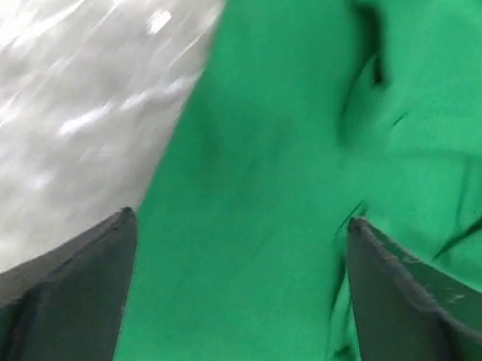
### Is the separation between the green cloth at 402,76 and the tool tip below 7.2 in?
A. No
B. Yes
B

